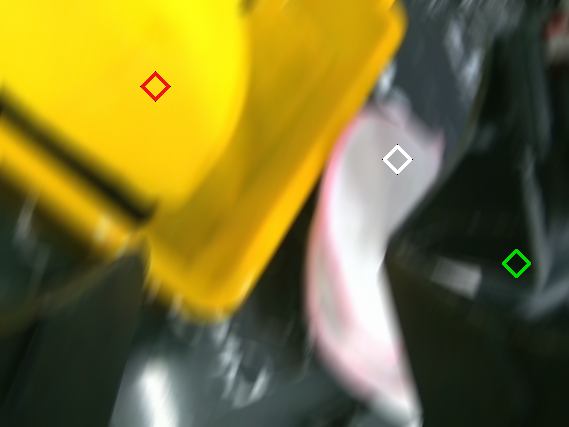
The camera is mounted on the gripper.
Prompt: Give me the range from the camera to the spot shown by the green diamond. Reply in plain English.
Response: The z-distance from the camera to the spot shown by the green diamond is 17.5 cm.

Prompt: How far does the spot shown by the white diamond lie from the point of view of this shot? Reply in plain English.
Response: By my estimate, the spot shown by the white diamond is 24.9 cm from the camera.

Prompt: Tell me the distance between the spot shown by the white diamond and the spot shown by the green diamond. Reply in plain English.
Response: Straight-line distance, the spot shown by the white diamond to the spot shown by the green diamond: 9.6 cm.

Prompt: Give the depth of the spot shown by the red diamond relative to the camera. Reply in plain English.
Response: The spot shown by the red diamond has a depth from the camera of 20.2 cm.

